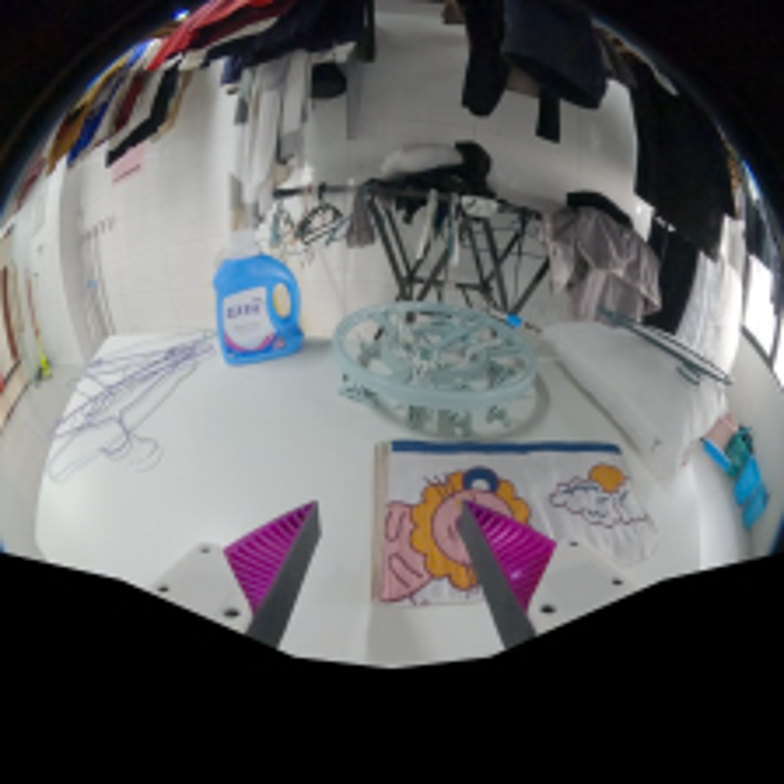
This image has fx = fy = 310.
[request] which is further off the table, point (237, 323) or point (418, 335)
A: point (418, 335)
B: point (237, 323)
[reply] B
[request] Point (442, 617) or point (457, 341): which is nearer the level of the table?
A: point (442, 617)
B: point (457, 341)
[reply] A
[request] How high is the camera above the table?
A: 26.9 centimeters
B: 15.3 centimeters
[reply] A
